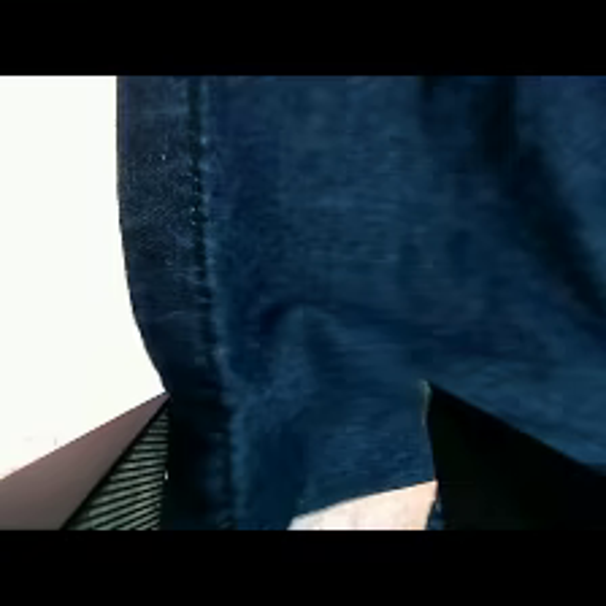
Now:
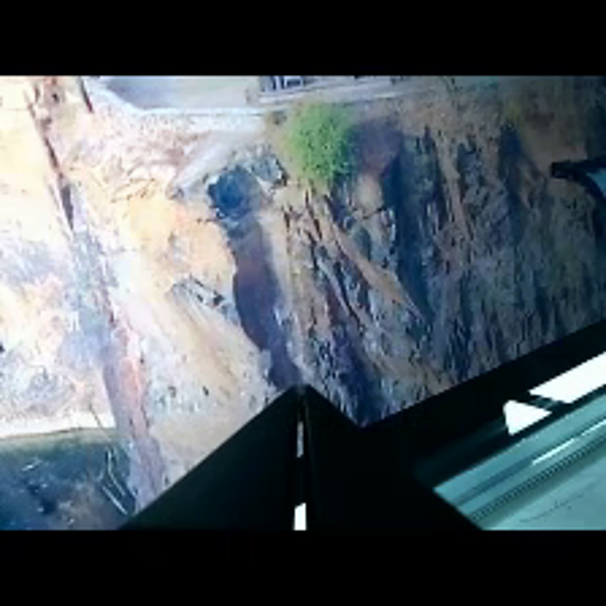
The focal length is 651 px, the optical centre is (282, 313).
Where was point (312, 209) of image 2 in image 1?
out of view
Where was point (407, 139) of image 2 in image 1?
out of view
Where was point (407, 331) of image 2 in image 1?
out of view
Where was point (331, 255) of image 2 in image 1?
out of view
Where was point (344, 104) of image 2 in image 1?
out of view
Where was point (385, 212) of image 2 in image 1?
out of view
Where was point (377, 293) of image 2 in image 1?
out of view
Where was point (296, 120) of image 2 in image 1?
out of view
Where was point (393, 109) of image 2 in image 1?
out of view
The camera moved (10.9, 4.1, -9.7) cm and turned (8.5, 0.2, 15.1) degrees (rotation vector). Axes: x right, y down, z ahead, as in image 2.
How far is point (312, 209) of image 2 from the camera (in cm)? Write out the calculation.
Same point in image 1: out of view, so can't triangulate
Depth by eye ≈ 35.6 cm
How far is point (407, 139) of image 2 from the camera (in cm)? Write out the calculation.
Same point in image 1: out of view, so can't triangulate
Depth by eye ≈ 37.9 cm
